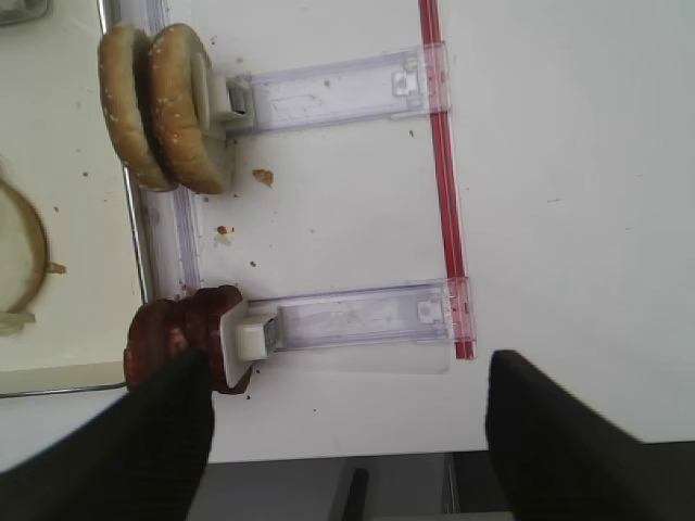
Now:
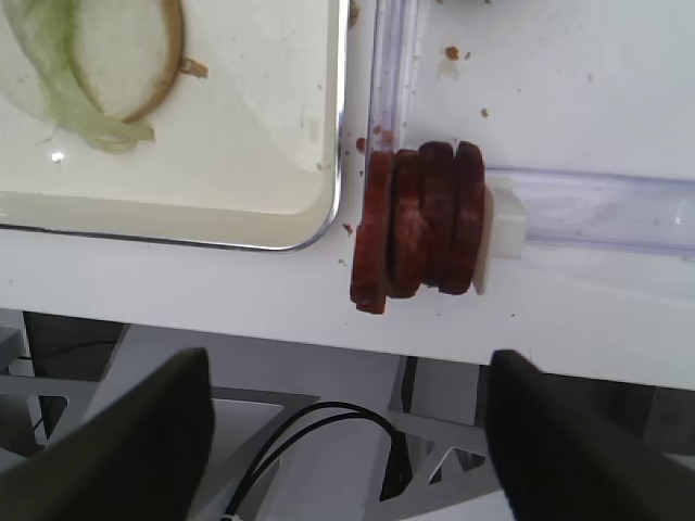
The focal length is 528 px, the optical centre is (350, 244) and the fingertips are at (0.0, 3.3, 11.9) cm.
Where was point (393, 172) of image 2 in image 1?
[166, 313]
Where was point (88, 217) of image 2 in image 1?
out of view
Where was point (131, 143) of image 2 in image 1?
[18, 326]
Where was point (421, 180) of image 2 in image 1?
[184, 315]
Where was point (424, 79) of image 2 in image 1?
[207, 249]
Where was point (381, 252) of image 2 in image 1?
[152, 367]
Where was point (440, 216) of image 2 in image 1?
[196, 336]
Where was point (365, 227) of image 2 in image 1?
[134, 350]
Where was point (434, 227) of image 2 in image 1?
[193, 344]
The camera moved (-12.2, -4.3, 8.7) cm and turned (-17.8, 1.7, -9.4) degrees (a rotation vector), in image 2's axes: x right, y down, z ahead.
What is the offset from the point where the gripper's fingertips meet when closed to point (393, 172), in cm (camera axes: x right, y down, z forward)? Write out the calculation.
Same point in image 1: (166, 313)
Lens distortion: small
Corrected for the turn = (166, 313) rotated by (17.8, -1.7, 9.4) degrees = (150, 115)
Disparity in x = 150 - 393 = -243 px
Pixels from centre = 150 - 350 = -200 px
Depth = (focal length · move right - pixels from centre · move ahead) / disparity = (528 · (-12.2) - (-200) · 8.7) / (-243) = (-6441.6 - (-1740)) / (-243) = -4701.6 / (-243) = 19.3 cm
Right of the camera = (x - centre x) · depth / focal length = (393 - 350) · 19.3 / 528 = 1.6 cm
Down from the camera = (y - centre y) · depth / focal length = (172 - 244) · 19.3 / 528 = -2.6 cm
From the fingertips = (right, down, depth) - fingertips = (1.6, -2.6, 19.3) - (0.0, 3.3, 11.9) = (1.6, -5.9, 7.4) cm
If I closed now, would that point be between the fingertips? no
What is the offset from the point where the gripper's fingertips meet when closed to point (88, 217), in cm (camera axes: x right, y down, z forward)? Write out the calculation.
Same point in image 1: out of view, so can't triangulate
Depth by eye ≈ 25.3 cm
Right of the camera ≈ -12.4 cm
Down from the camera ≈ -1.3 cm
From the fingertips = (right, down, depth) - fingertips = (-12.4, -1.3, 25.3) - (0.0, 3.3, 11.9) = (-12.4, -4.6, 13.4) cm
If I closed now, would that point be between the fingertips? no
